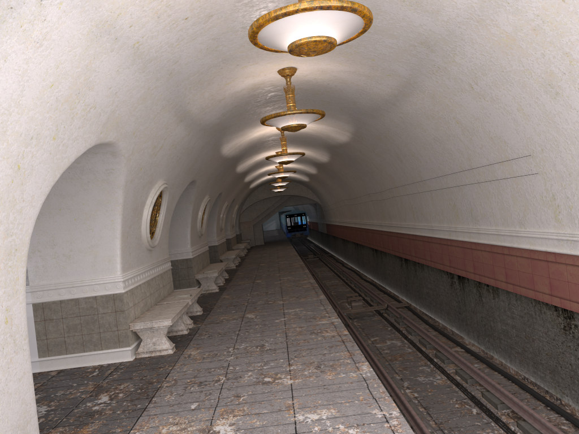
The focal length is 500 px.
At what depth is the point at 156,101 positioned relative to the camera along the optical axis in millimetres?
6095

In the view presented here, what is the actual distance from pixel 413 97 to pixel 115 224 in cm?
479

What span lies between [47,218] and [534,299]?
6826 mm

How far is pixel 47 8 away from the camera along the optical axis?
3.26 metres

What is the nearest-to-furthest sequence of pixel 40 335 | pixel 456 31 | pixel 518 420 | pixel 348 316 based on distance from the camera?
pixel 456 31, pixel 518 420, pixel 40 335, pixel 348 316

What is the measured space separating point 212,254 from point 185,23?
14786 millimetres

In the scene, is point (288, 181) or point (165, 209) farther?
point (288, 181)

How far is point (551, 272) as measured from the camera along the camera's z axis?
6.23m

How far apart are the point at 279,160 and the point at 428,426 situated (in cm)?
756

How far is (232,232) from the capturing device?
2613 centimetres

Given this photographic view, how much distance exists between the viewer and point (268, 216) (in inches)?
1346

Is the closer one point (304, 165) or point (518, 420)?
point (518, 420)

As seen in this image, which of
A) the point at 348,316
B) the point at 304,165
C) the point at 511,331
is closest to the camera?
the point at 511,331

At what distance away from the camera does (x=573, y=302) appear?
5820 millimetres

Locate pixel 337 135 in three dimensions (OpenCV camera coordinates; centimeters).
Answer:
(123, -209, 1289)

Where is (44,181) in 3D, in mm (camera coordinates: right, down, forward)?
(-2197, -317, 4494)

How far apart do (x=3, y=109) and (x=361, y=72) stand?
5.31m

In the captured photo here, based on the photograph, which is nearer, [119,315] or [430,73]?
[430,73]

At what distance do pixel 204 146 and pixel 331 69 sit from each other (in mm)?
3490

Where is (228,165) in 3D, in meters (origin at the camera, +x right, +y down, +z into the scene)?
(-1.79, -1.51, 14.65)

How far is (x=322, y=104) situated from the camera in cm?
1010

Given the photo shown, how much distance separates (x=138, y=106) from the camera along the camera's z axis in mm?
5754

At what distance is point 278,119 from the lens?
740 cm
